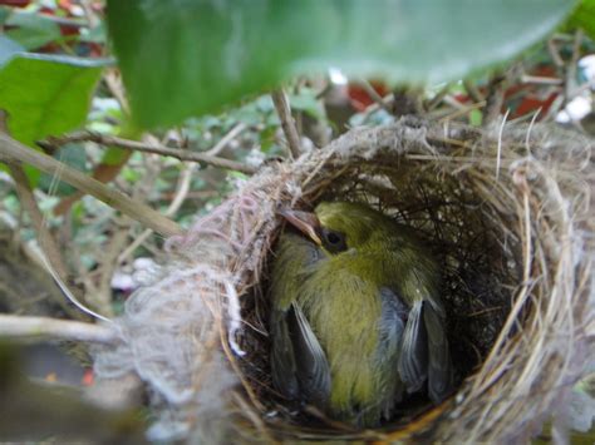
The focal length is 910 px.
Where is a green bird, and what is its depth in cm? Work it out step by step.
Position in the image: (355, 315)
Endpoints: (328, 202), (380, 420)
Span in the image = √((380 - 328)² + (420 - 202)²) = 224 px
Actual span ≈ 5.8 cm
Depth = focal length × actual span / span in the image = 910 × 5.8 / 224 = 23.6 cm
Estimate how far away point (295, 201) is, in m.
0.26
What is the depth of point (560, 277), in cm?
19.2
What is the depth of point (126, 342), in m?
0.18
